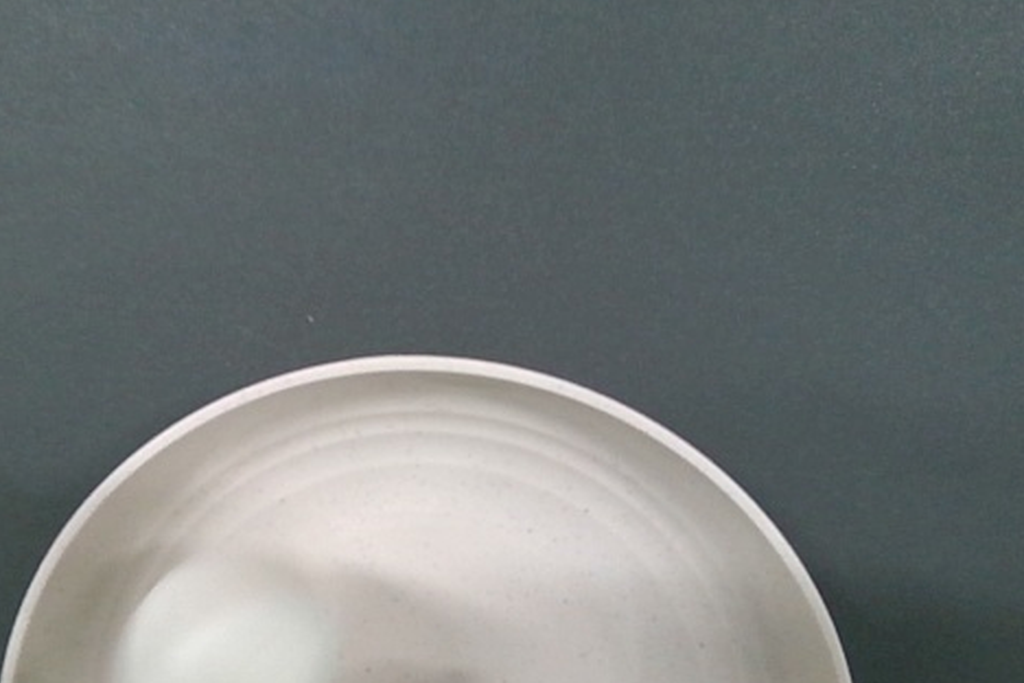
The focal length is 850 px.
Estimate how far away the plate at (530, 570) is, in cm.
18.9
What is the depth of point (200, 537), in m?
0.21
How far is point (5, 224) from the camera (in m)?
0.21
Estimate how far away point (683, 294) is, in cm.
19.5
